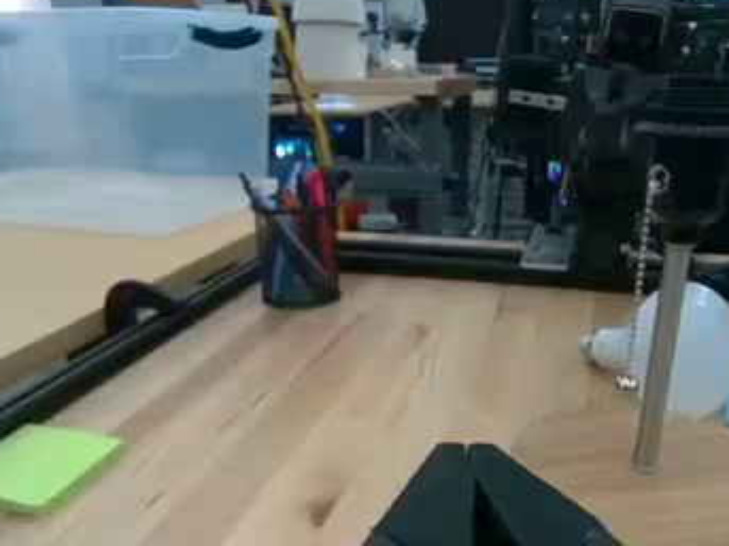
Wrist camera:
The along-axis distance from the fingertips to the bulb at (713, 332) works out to 36.1 cm.
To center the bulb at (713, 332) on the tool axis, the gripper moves 19.7 cm right and 9.2 cm down.
